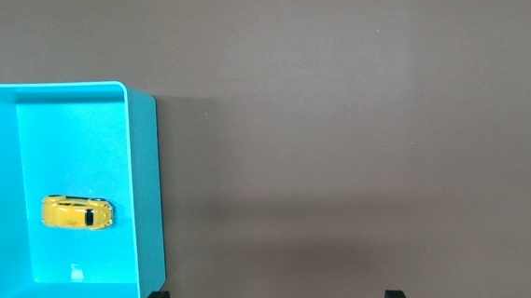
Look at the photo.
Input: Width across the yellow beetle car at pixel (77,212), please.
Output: 46 millimetres
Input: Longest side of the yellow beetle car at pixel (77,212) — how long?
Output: 100 millimetres
